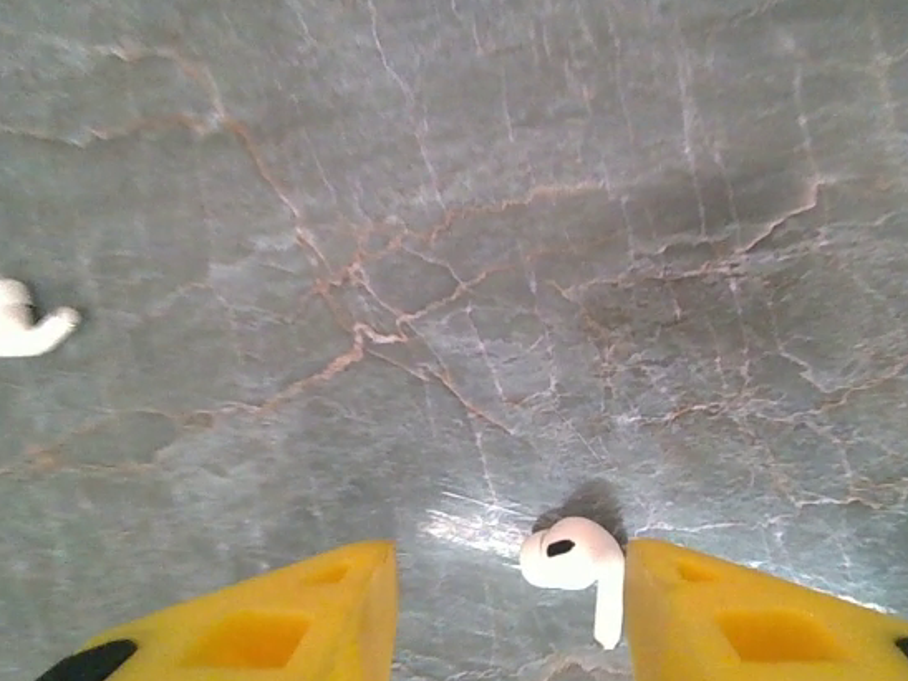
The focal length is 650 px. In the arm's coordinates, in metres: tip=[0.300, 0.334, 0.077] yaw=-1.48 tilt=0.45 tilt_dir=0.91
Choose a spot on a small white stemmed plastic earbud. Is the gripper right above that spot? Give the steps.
Small white stemmed plastic earbud: pixel (7, 332)
Where the gripper would land: (595, 445)
Error right in the picture ≈ -0.168 m
Error up in the picture ≈ 0.019 m
Picture right, in the arm's axes = (cos(yaw), sin(yaw)) = (cos(-1.48), sin(-1.48)) = (0.091, -0.996)
Picture up, in the arm's axes = (-sin(yaw), cos(yaw)) = (0.996, 0.091)
Move = error right · picture right + error up · picture up = -0.168 · (0.091, -0.996) + 0.019 · (0.996, 0.091) = (0.004, 0.169) m
Target = tip + move = (0.300, 0.334) + (0.004, 0.169) = (0.304, 0.503) m
Distance to move = √(0.004² + 0.169²) = 0.169 m
Lined up (within 0.02 m)? 0.169 ≥ 0.02, so no
